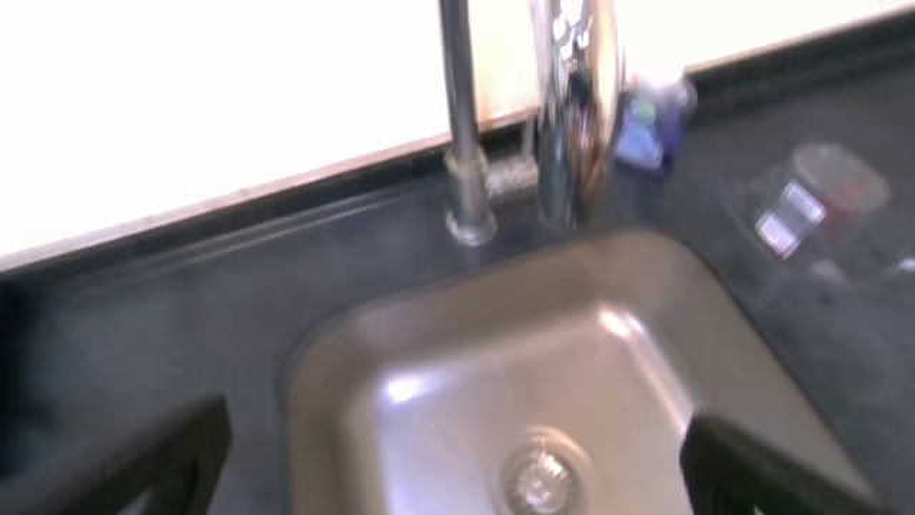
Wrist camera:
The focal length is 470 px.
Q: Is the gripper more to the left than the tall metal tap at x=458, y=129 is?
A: no
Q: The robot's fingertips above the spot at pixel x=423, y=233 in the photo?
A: no
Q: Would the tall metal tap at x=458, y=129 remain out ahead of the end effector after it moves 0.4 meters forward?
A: no
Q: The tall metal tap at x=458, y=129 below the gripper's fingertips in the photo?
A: no
